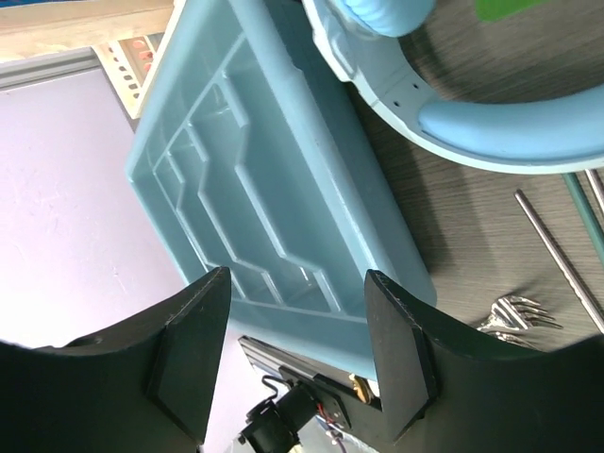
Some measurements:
Let me know the depth of the headphones at (514, 127). Report lengths in centimetres. Digits only.
=> 17.1
Of pixel (562, 115) and pixel (205, 145), which one is farther from the camera?
=> pixel (205, 145)
Pixel (530, 32) — depth in centimetres? Digits only.
=> 18.3
